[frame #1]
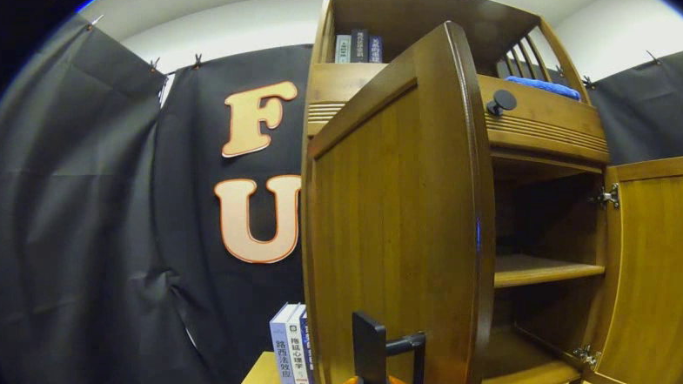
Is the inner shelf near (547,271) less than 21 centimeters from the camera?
No
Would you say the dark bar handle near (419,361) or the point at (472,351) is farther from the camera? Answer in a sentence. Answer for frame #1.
The dark bar handle near (419,361) is the more distant one.
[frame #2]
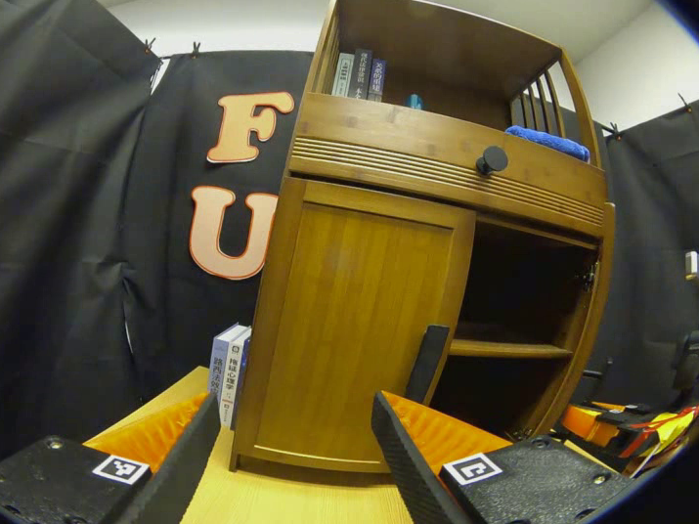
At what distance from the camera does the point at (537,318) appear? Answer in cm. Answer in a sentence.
The point at (537,318) sits about 56.5 centimeters away.
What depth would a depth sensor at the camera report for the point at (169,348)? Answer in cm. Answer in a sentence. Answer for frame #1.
That's 66.8 centimeters.
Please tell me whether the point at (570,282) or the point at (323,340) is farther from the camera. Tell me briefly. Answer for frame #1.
the point at (570,282)
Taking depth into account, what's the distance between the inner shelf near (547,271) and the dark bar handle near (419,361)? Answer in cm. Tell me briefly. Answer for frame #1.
Around 41.2 centimeters, point to point.
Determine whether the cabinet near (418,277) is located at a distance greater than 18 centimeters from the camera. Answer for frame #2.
Yes
